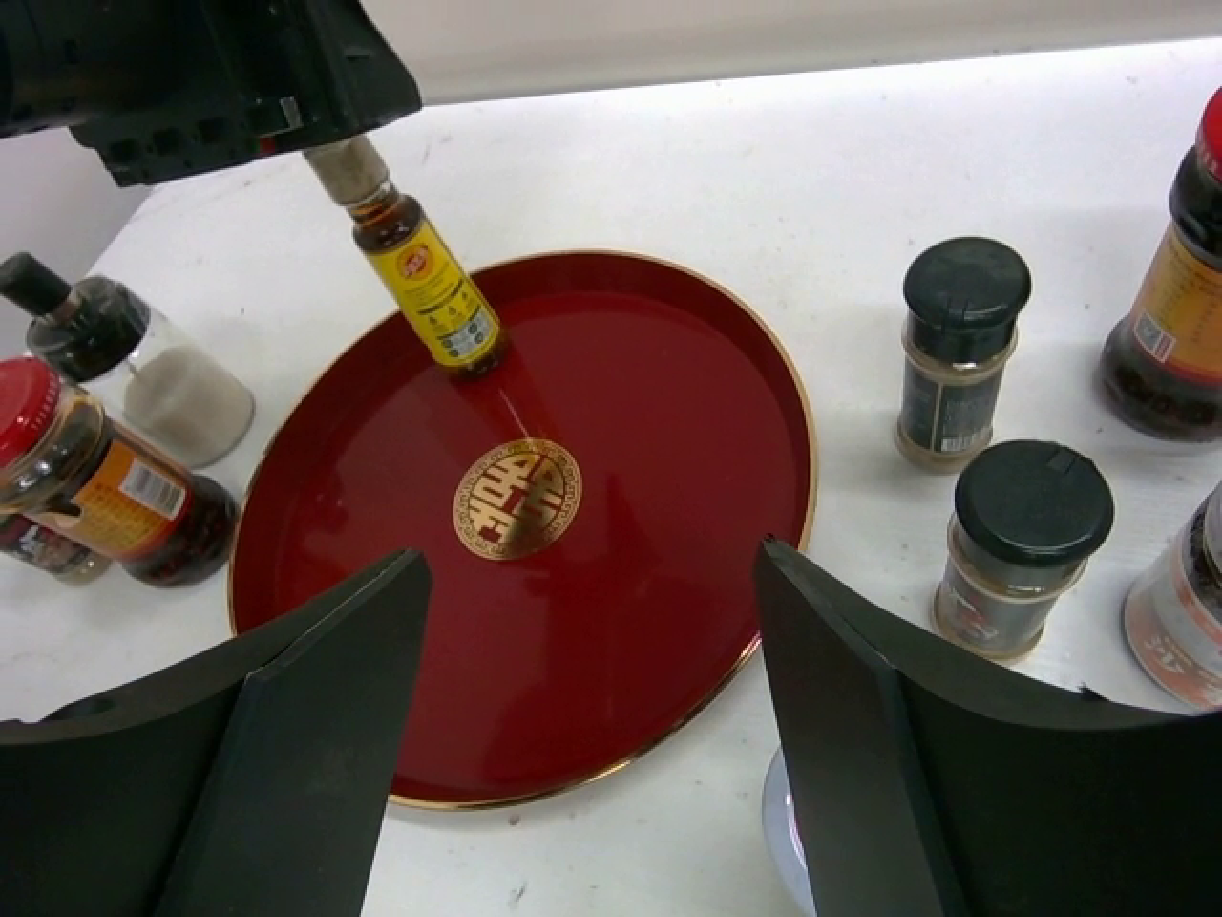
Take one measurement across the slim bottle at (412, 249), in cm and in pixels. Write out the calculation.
True size ≈ 3.4 cm
Endpoints: (379, 273), (436, 234)
Size in pixels = sqrt((436 - 379)^2 + (273 - 234)^2) = 69 px
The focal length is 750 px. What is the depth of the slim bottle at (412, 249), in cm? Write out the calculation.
Depth = focal length * true size / size in pixels = 750 * 3.4 / 69 = 37.0 cm
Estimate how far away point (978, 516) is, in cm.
21.3
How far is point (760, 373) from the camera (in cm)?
38.0
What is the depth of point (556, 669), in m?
0.330
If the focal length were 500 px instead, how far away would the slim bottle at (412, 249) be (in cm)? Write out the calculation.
Depth = focal length * true size / size in pixels = 500 * 3.4 / 69 = 24.6 cm
